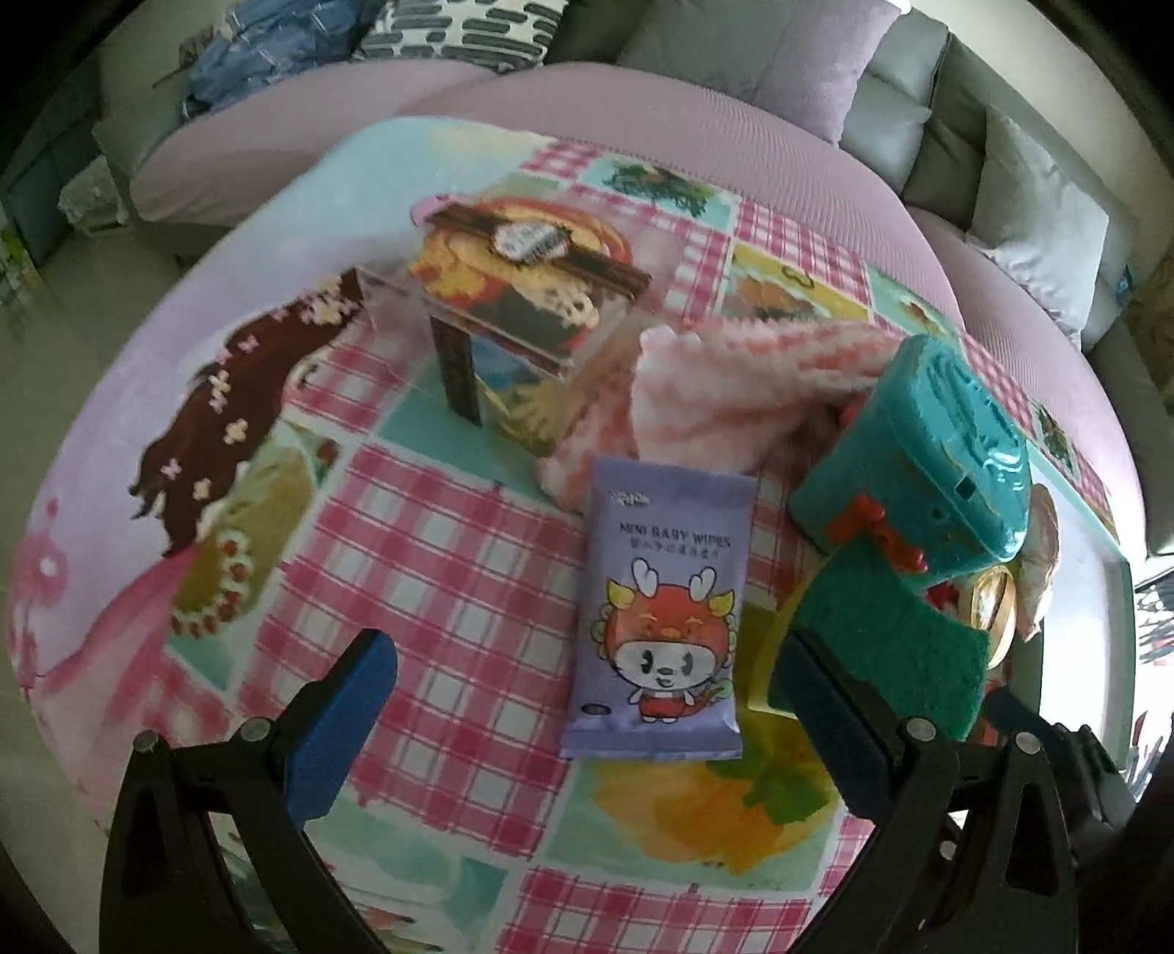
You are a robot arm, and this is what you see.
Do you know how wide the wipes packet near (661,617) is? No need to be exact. About 0.05 metres
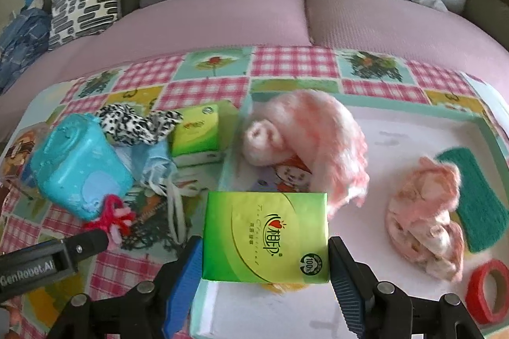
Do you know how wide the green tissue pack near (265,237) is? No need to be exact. About 0.06 metres
